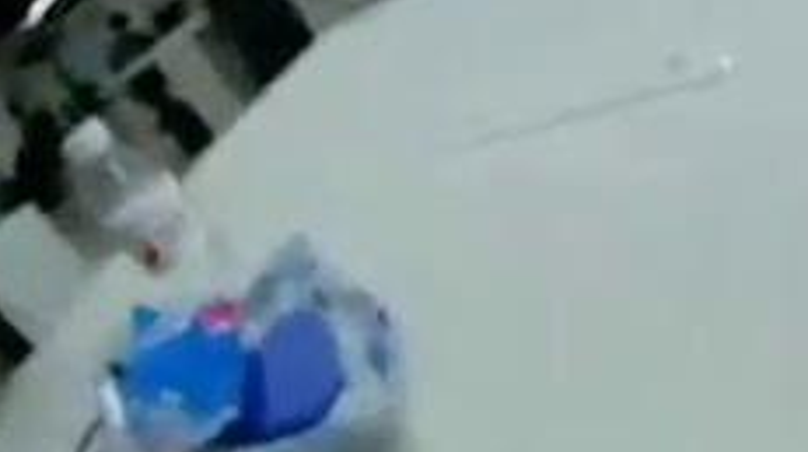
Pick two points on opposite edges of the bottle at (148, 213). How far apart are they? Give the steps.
True size ~ 12.6 cm
Edge pixels: (69, 134), (195, 260)
Apparent size = sqrt((195 - 69)**2 + (260 - 134)**2) = 178 px
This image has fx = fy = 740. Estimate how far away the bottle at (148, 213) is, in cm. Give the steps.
Distance from the camera = focal length * true size / apparent size = 740 * 12.6 / 178 = 52.4 cm
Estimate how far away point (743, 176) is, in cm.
30.8
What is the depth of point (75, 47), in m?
4.653
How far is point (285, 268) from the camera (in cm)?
49.5
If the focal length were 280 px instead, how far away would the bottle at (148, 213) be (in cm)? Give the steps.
Distance from the camera = focal length * true size / apparent size = 280 * 12.6 / 178 = 19.8 cm
